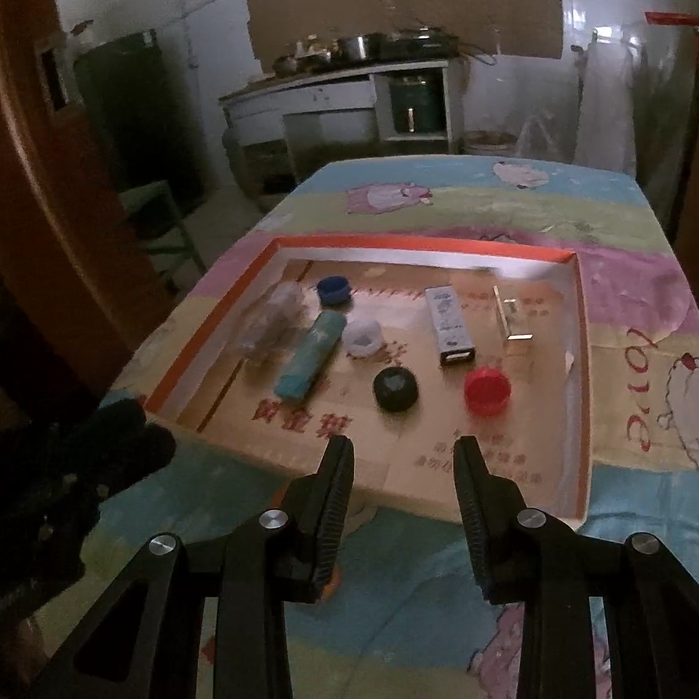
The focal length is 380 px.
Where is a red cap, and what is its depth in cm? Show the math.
Pixel: (486, 386)
Edge pixels: (464, 391), (510, 391)
Apparent span = 510 - 464 = 46 px
Actual span ≈ 2.9 cm
Depth = focal length × actual span / apparent span = 380 × 2.9 / 46 = 24.0 cm
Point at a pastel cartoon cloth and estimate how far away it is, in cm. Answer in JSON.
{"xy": [407, 641], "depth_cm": 15.0}
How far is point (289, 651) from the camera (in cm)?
14.7
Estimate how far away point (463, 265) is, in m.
0.335
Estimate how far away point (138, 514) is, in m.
0.206
